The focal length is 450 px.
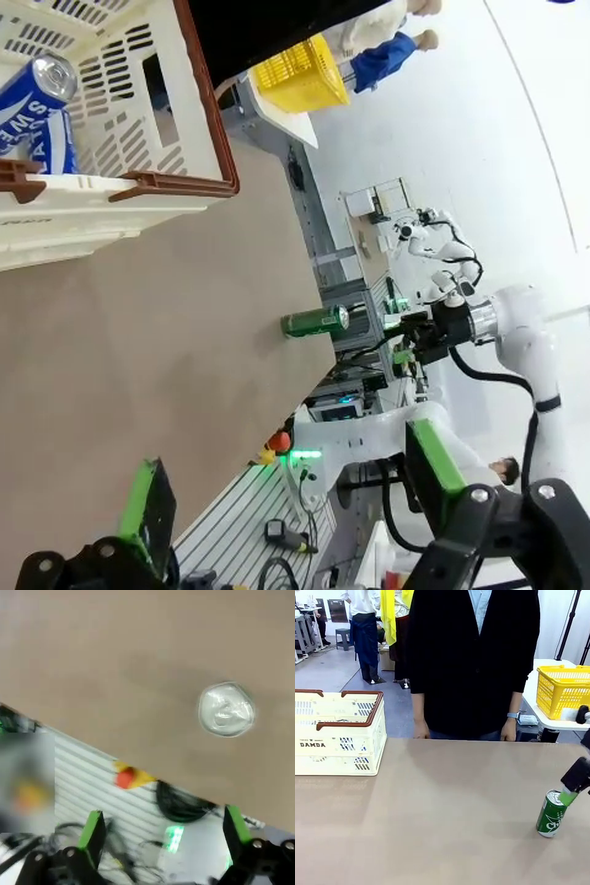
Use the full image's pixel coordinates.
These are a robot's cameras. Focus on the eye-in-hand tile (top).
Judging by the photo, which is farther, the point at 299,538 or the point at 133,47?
the point at 299,538

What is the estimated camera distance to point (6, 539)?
0.897ft

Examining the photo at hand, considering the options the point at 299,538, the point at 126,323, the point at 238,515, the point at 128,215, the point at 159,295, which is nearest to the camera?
the point at 128,215

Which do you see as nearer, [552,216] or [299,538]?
[299,538]

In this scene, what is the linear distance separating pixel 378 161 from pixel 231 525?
3910mm

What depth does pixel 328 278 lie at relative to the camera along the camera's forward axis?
4.03m

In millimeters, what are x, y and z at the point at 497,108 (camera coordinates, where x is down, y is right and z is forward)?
(-1748, 1927, 3669)

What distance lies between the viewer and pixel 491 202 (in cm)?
390.0

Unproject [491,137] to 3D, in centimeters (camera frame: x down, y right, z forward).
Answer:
(-148.1, 187.4, 375.3)

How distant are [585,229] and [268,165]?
378.9cm

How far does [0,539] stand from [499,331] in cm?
87.8

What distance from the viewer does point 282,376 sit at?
3.048 feet

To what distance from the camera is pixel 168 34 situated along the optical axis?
0.39 meters

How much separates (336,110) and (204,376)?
13.351ft

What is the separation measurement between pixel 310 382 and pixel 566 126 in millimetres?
3951

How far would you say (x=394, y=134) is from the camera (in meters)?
4.04

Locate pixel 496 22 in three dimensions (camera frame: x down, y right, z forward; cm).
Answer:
(-261.5, 198.4, 344.2)

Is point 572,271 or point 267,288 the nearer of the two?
point 267,288

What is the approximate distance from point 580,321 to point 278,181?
12.958 feet

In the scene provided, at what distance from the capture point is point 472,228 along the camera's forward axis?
4.02 m

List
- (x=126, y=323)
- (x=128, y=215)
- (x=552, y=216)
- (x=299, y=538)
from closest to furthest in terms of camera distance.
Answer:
(x=128, y=215)
(x=126, y=323)
(x=299, y=538)
(x=552, y=216)

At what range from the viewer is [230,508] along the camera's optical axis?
81.8 cm

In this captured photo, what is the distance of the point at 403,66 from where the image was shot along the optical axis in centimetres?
385.4
